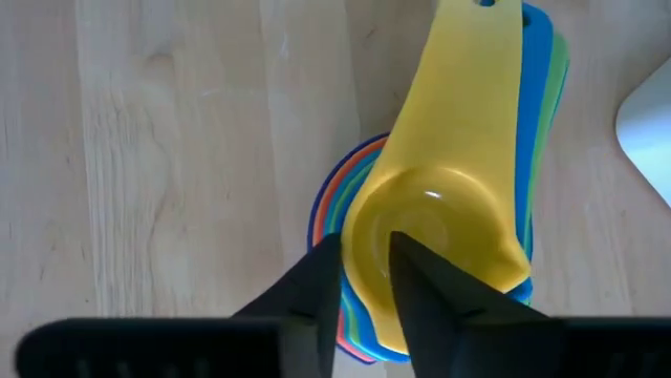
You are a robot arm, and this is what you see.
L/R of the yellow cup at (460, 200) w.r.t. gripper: right
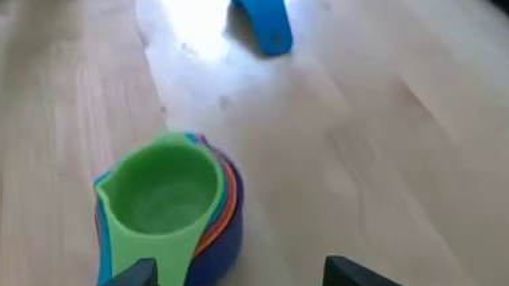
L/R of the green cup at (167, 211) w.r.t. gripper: left
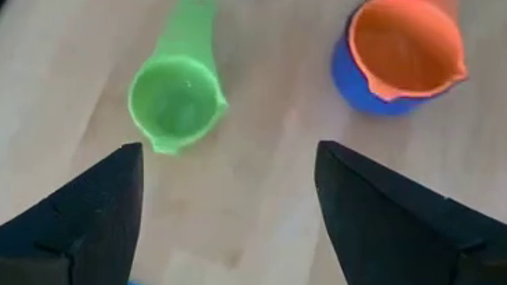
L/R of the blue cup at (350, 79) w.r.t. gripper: right
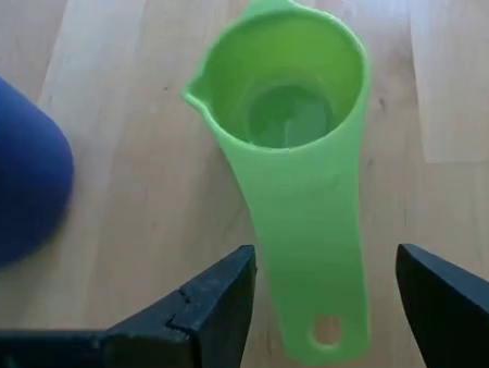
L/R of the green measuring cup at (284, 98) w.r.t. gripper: left
